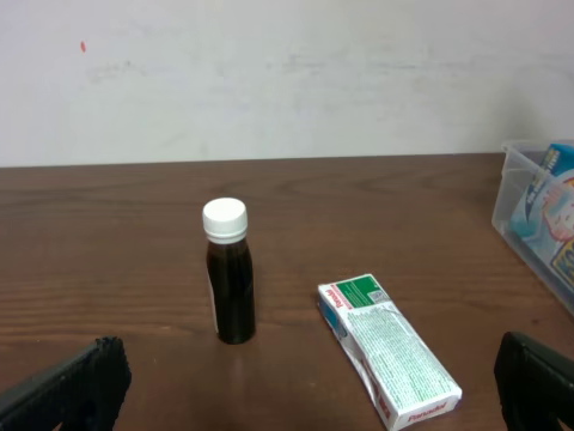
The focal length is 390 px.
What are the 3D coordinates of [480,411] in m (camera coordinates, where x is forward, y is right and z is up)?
(0.255, 0.131, -0.133)

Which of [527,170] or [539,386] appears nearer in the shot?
[539,386]

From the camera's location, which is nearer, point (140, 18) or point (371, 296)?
point (371, 296)

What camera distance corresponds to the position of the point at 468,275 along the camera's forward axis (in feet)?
1.228

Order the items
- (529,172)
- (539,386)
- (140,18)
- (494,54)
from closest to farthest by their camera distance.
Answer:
(539,386) < (529,172) < (140,18) < (494,54)

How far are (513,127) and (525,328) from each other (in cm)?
42.0

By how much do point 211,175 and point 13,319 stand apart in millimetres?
303

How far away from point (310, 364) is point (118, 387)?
0.709 ft

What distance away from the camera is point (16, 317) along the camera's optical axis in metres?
0.335

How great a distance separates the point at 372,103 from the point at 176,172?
1.018 ft

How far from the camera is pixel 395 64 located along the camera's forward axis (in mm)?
554

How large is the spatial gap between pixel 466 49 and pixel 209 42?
365 mm

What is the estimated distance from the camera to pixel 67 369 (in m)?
0.076

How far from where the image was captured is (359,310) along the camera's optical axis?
0.966 ft

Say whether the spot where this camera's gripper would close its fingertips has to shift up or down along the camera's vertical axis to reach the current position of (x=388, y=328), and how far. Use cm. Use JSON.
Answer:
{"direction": "down", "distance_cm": 4.8}

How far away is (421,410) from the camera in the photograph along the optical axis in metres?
0.235

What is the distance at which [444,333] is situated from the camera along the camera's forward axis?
12.37 inches

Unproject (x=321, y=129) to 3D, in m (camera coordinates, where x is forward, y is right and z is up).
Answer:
(0.597, 0.053, 0.132)

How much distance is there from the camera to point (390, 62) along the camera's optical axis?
1.814 feet

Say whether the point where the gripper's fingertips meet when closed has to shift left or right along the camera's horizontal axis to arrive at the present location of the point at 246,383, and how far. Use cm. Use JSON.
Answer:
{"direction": "left", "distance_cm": 3.1}

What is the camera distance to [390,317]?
0.945 feet

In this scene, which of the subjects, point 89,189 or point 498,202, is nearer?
point 498,202

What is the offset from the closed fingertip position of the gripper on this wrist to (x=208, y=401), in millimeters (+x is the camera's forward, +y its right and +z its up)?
(171, -56, -93)

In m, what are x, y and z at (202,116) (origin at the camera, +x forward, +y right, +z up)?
(0.576, -0.123, 0.145)

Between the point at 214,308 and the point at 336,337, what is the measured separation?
0.097 m

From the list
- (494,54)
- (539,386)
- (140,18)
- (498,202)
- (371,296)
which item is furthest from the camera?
(494,54)

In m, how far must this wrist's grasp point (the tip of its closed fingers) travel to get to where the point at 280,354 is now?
0.216
